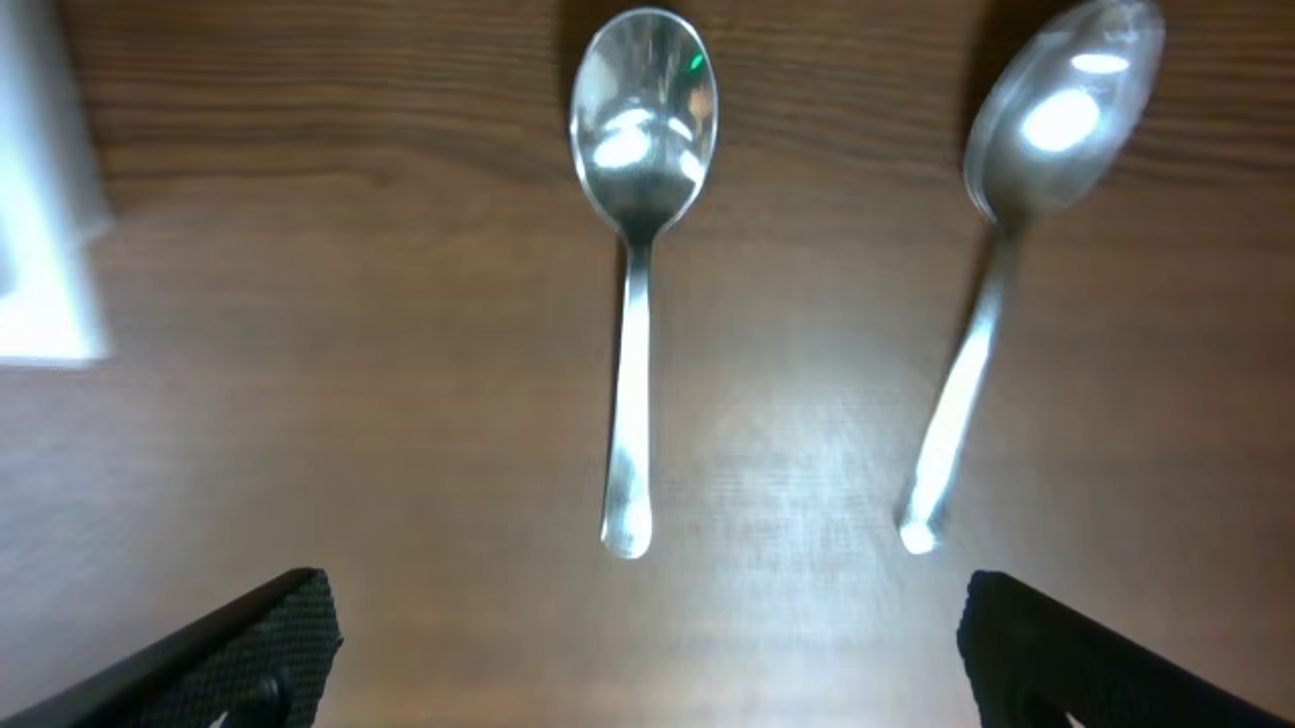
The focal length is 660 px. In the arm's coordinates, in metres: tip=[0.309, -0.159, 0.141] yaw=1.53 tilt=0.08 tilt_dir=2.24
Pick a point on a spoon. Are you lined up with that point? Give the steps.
Spoon: pixel (1059, 114)
Spot straight below the gripper: (618, 312)
Error right in the picture ≈ 0.127 m
Error up in the picture ≈ 0.065 m
Picture right, in the arm's axes = (cos(yaw), sin(yaw)) = (cos(1.53), sin(1.53)) = (0.041, 0.999)
Picture up, in the arm's axes = (-sin(yaw), cos(yaw)) = (-0.999, 0.041)
Move = error right × picture right + error up × picture up = 0.127 × (0.041, 0.999) + 0.065 × (-0.999, 0.041) = (-0.060, 0.130) m
Goal = tip + move = (0.309, -0.159) + (-0.060, 0.130) = (0.249, -0.029) m
Distance to move = √((-0.060)² + 0.130²) = 0.143 m
Lined up (within 0.02 m)? 0.143 ≥ 0.02, so no
